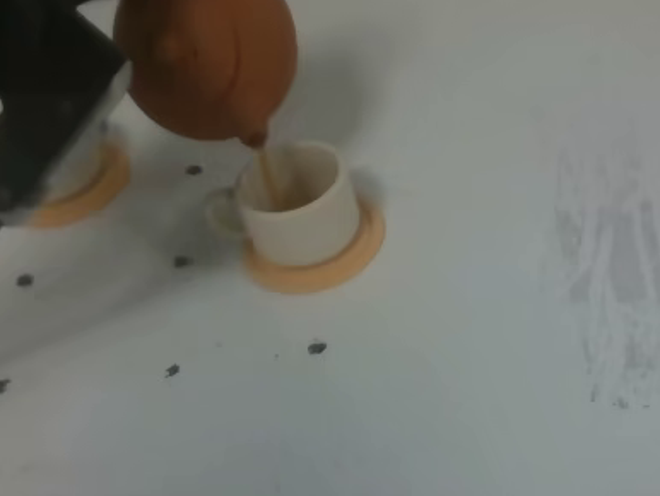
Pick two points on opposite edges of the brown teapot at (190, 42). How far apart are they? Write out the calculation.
Real size ≈ 7.5 cm
Edge pixels: (115, 32), (297, 56)
Apparent size = √((297 - 115)² + (56 - 32)²) = 184 px
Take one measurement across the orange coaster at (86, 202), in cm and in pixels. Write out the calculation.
Real size ≈ 6.1 cm
Edge pixels: (51, 228), (125, 155)
Apparent size = √((125 - 51)² + (228 - 155)²) = 104 px
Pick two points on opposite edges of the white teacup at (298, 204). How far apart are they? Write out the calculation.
Real size ≈ 5.9 cm
Edge pixels: (251, 242), (347, 167)
Apparent size = √((347 - 251)² + (242 - 167)²) = 122 px
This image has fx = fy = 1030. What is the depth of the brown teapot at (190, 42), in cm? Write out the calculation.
Distance from the camera = focal length × real size / apparent size = 1030 × 7.5 / 184 = 42.0 cm
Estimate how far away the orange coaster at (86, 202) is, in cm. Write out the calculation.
Distance from the camera = focal length × real size / apparent size = 1030 × 6.1 / 104 = 60.4 cm
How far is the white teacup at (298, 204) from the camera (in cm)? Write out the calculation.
Distance from the camera = focal length × real size / apparent size = 1030 × 5.9 / 122 = 49.8 cm
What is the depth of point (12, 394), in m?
0.500
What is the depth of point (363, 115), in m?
0.586
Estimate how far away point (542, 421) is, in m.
0.425
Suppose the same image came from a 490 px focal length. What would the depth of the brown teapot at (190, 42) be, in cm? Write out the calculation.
Distance from the camera = focal length × real size / apparent size = 490 × 7.5 / 184 = 20.0 cm
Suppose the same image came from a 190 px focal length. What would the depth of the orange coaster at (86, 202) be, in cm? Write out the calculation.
Distance from the camera = focal length × real size / apparent size = 190 × 6.1 / 104 = 11.1 cm
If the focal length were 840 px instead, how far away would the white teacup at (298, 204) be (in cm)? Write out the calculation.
Distance from the camera = focal length × real size / apparent size = 840 × 5.9 / 122 = 40.6 cm
